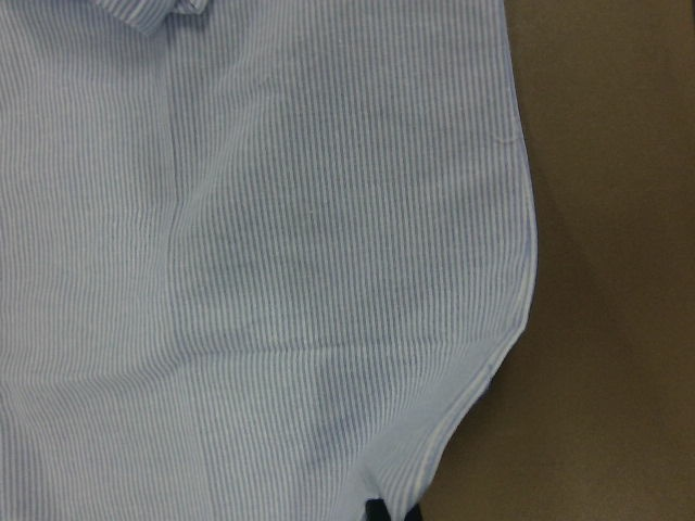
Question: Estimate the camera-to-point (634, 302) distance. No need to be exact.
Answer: About 20 centimetres.

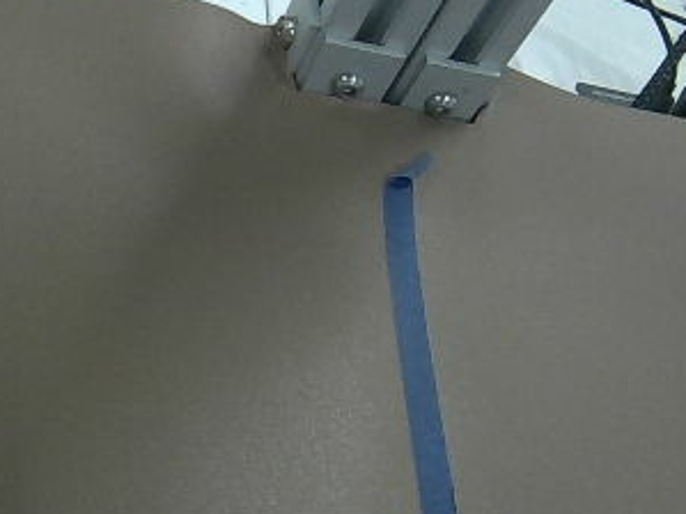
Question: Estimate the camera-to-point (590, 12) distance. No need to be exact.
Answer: About 62 centimetres.

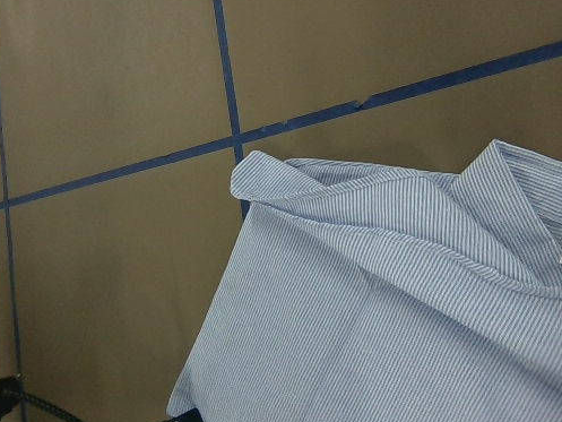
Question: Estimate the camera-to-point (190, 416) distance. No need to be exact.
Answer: About 48 centimetres.

